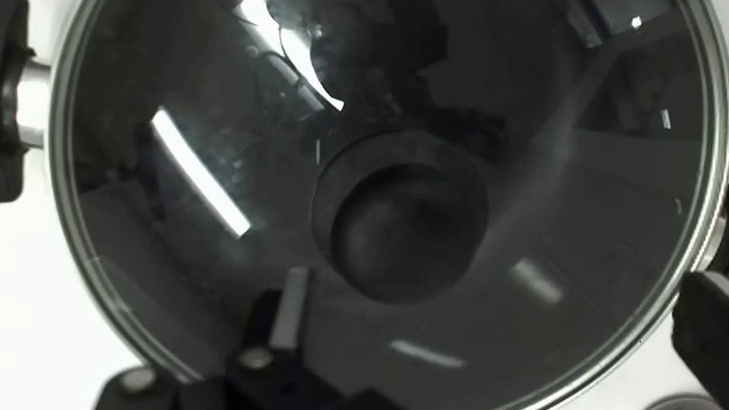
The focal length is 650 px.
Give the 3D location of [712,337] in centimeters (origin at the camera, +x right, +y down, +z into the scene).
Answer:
(7.7, 2.9, 14.3)

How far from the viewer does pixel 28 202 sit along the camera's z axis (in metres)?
0.36

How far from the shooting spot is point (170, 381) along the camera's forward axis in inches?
4.25

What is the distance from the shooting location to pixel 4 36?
23.8 centimetres

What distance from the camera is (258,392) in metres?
0.11

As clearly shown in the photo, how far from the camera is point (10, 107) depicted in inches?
9.71

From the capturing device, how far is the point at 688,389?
421mm

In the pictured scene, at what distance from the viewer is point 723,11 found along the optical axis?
1.071 feet

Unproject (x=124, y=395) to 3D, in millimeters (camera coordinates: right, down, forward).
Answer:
(-38, 30, 103)

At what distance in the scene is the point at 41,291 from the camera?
1.266ft

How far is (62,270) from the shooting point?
0.38 metres
